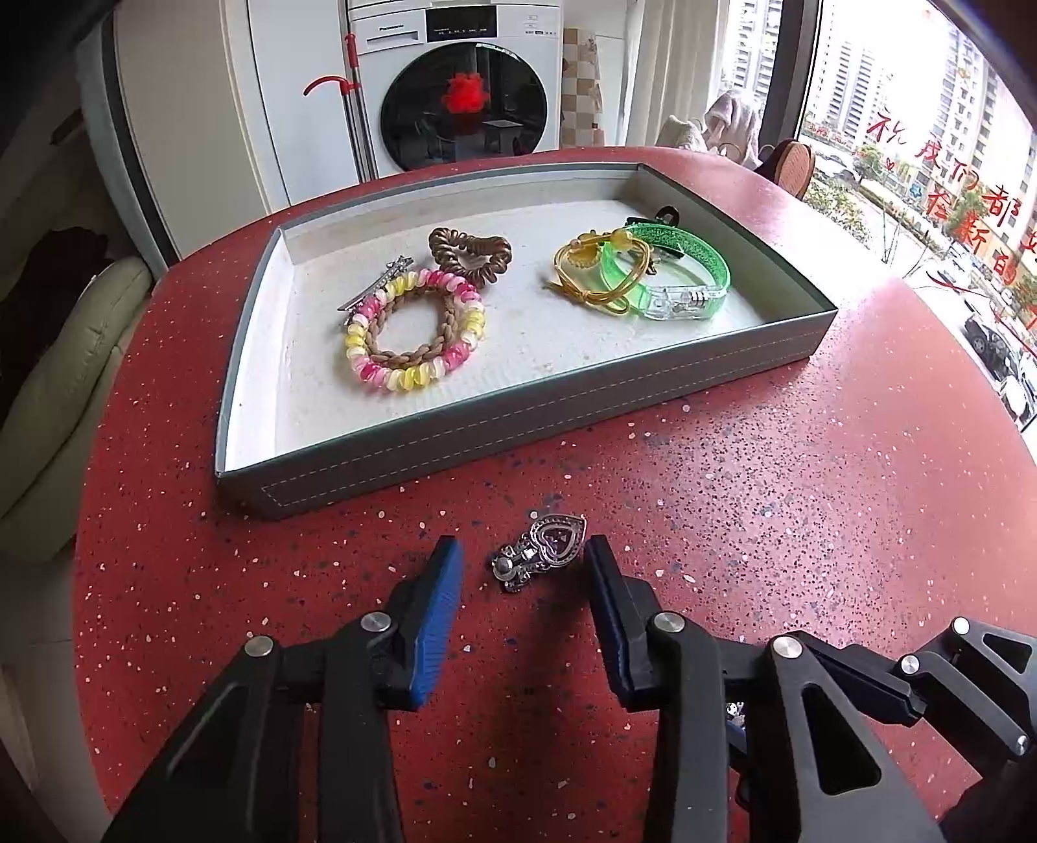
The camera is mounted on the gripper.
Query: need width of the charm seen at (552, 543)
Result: 0.6 inches
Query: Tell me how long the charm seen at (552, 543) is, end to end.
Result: 1.4 inches
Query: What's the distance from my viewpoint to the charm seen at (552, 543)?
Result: 5.0 inches
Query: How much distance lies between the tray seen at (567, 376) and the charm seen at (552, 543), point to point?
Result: 2.1 inches
